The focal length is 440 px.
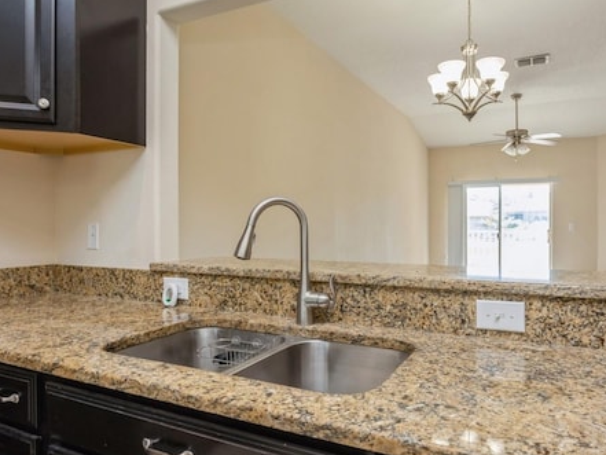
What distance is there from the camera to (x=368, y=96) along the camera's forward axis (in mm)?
4626

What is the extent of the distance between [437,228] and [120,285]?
263 inches

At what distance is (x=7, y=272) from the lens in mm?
1916

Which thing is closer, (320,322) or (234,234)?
(320,322)

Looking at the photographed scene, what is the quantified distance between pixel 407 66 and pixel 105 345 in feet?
12.0

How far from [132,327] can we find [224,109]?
1454 millimetres

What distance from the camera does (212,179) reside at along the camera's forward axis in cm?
239

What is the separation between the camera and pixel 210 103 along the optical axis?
238 cm

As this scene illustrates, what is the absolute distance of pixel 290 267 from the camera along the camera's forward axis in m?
1.59

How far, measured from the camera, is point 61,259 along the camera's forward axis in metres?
2.05

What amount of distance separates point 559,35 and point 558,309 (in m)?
3.03

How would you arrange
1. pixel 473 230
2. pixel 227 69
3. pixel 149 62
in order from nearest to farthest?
pixel 149 62, pixel 227 69, pixel 473 230

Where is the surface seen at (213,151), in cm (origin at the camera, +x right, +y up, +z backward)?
(-46, 40, -240)

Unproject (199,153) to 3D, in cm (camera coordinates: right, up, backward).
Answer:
(-51, 38, -231)

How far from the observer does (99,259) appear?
1.93 metres

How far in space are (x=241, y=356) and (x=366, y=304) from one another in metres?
0.44

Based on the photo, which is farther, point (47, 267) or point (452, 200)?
point (452, 200)

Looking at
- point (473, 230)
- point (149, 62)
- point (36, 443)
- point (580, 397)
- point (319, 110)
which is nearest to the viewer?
point (580, 397)

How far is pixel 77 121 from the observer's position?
1.46 m

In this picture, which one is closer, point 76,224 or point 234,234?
point 76,224

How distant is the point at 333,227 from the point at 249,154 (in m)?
1.24

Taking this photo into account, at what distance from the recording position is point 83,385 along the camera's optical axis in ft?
3.50

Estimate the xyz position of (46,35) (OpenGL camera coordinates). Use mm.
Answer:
(-775, 587, -1438)
